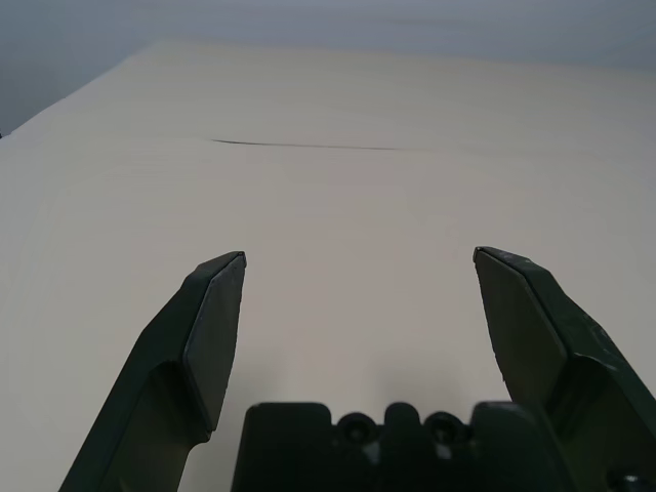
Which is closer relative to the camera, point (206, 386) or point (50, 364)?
point (206, 386)

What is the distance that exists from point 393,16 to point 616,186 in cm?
58.4

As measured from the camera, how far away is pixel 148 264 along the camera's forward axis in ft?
0.72

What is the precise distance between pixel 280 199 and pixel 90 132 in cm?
20.8

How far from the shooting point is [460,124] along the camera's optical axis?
1.541 ft

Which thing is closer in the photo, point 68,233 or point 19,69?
point 68,233

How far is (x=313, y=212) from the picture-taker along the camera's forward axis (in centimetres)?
28.2

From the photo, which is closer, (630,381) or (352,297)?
(630,381)

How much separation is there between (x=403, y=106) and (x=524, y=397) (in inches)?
18.82

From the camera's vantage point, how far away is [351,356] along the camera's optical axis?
0.18 metres

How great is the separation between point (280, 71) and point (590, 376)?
62.8 centimetres

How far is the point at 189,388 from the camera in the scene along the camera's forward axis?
0.08m

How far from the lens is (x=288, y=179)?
321 millimetres

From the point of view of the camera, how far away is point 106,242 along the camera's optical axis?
0.23 metres

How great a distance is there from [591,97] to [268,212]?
0.60 metres

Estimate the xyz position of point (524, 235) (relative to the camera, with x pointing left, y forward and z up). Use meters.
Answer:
(-0.137, 0.279, 0.007)

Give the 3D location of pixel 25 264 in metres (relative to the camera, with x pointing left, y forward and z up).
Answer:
(0.157, 0.211, -0.010)

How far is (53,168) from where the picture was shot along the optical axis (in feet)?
1.00

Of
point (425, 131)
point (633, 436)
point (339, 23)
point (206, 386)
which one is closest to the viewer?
point (633, 436)

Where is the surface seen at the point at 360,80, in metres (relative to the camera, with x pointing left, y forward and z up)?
(-0.052, 0.611, 0.249)

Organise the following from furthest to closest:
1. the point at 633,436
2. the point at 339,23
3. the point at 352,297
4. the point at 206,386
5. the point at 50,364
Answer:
the point at 339,23 → the point at 352,297 → the point at 50,364 → the point at 206,386 → the point at 633,436

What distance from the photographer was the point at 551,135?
462 mm

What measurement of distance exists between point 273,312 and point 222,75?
18.98 inches
